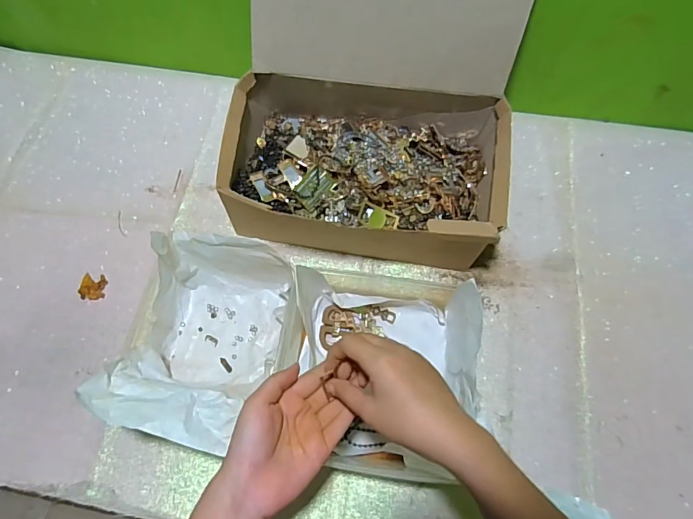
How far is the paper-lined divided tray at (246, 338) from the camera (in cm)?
47.0
